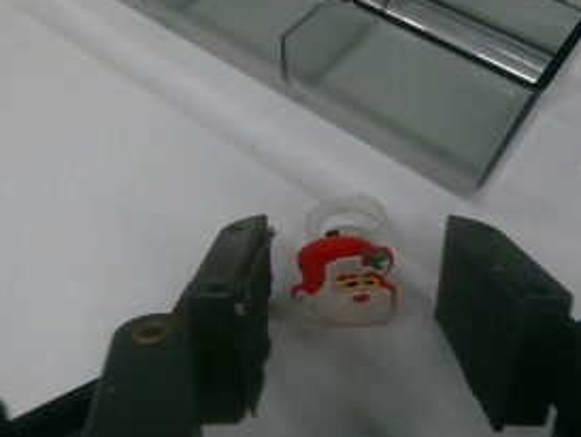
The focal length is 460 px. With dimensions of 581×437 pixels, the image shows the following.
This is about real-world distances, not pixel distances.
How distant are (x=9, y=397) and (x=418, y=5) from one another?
167 mm

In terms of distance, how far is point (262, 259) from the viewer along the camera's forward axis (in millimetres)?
86

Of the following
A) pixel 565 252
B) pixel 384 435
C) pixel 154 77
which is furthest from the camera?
pixel 154 77

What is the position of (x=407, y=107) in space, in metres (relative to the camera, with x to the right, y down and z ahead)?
(0.036, -0.034, 0.142)

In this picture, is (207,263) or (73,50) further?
(73,50)

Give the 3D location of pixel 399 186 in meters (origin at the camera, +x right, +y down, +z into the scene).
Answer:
(0.030, -0.009, 0.129)

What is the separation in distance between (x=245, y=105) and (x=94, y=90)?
0.159 ft

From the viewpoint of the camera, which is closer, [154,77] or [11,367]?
[11,367]

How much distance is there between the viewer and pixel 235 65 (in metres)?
0.152

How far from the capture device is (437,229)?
12.2 cm

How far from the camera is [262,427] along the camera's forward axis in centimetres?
9.9

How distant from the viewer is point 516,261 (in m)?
0.076

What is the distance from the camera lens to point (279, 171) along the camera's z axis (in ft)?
0.433

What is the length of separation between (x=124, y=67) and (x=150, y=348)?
118mm

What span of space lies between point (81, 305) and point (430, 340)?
0.276 ft

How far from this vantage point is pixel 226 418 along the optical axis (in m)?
0.076

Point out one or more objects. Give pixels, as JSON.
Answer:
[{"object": "clear compartment box", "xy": [413, 75]}, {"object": "small Santa-face ring", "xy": [343, 282]}]

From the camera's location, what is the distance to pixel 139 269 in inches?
4.63
